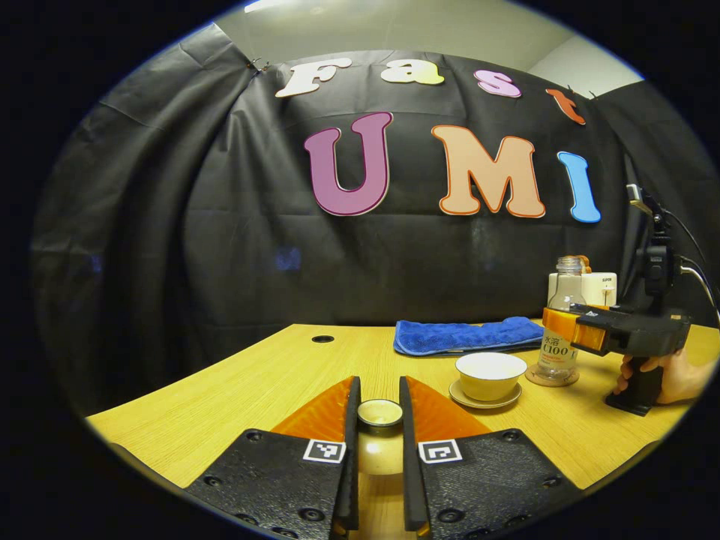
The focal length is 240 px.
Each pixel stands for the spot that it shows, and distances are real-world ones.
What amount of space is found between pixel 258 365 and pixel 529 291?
71.4 cm

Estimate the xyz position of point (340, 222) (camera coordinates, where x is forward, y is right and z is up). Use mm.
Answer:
(642, -53, 147)

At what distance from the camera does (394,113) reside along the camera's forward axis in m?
0.586

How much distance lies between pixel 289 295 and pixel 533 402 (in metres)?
0.644

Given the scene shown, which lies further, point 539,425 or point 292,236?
point 292,236

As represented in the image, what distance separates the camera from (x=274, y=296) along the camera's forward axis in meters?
0.674

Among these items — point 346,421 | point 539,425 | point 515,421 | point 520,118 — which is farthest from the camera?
point 520,118

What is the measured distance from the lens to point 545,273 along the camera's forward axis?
55.6cm

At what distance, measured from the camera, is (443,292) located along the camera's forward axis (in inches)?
24.26

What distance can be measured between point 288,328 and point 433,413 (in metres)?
0.622

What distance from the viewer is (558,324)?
0.198m

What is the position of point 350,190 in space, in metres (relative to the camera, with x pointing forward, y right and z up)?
(0.610, -0.028, 0.243)

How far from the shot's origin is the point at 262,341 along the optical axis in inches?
20.19

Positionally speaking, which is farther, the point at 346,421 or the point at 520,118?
the point at 520,118

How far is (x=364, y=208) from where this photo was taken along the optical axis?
600 millimetres

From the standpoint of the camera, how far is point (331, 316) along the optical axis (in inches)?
26.22

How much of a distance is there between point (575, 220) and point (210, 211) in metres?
1.107

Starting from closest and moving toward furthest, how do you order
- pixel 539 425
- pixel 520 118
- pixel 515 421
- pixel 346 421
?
pixel 346 421
pixel 539 425
pixel 515 421
pixel 520 118

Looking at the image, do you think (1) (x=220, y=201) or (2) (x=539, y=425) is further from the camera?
(1) (x=220, y=201)

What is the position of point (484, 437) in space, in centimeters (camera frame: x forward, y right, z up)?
(5.9, 4.4, -7.1)

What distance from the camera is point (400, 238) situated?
24.35 inches

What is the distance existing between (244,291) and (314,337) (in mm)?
263

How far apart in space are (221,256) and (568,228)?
3.416 ft
